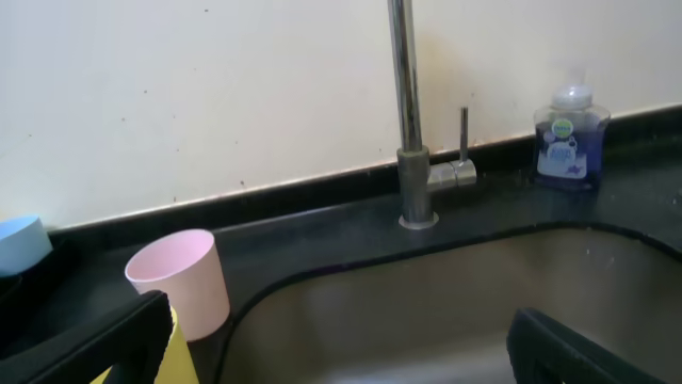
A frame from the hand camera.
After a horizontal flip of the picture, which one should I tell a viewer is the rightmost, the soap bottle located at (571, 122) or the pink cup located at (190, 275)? the pink cup
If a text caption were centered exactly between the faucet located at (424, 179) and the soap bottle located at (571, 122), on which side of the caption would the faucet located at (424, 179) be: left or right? left
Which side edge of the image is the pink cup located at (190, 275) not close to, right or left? right
